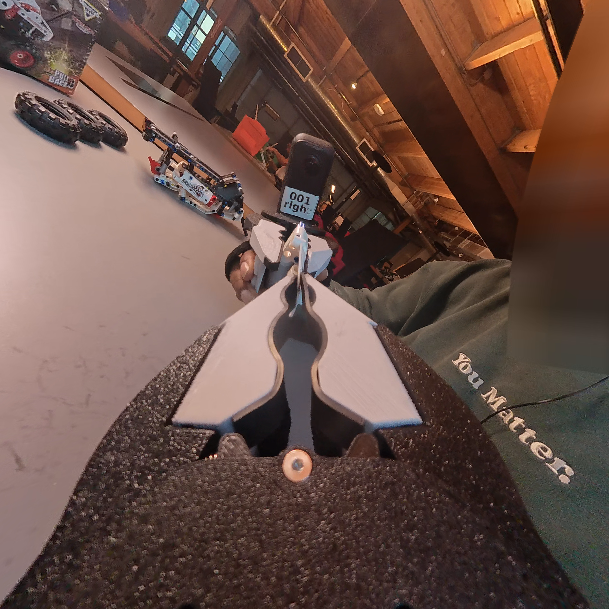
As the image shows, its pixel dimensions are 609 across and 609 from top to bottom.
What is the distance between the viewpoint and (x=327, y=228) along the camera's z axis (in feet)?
15.991

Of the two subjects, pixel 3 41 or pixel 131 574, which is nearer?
pixel 131 574

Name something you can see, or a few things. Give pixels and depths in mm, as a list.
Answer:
- table (82,263): 214 mm

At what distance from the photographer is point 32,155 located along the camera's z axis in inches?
10.32

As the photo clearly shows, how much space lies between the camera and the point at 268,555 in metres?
0.041

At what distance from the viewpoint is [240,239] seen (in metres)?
0.548

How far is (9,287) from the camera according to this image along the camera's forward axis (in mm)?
162

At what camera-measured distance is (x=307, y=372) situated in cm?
35.9

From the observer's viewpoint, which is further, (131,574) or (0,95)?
(0,95)

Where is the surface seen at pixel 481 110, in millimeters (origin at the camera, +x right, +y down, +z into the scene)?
(2366, -2596, 3425)

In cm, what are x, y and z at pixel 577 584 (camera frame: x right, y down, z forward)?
(17.1, 17.5, 16.0)

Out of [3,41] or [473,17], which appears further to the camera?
[473,17]

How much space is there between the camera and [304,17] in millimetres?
4961

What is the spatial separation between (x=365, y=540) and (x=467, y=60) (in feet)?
15.495

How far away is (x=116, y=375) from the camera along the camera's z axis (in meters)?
0.172

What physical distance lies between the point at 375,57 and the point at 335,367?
4.918m

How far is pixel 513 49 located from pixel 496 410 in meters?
3.935

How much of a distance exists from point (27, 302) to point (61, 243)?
0.075 m
